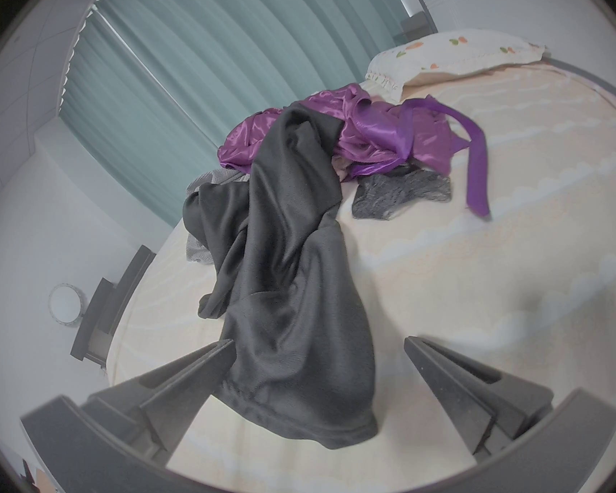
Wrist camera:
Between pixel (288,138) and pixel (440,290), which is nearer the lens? Pixel (440,290)
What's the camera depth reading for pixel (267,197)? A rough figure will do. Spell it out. Nineteen centimetres
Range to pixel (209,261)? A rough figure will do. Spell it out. Thirty-one centimetres
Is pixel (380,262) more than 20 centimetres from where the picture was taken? Nope
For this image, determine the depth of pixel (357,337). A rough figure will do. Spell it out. Ten centimetres
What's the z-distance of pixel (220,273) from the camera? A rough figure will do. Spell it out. Twenty centimetres
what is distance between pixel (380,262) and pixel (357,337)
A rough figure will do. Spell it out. Six centimetres
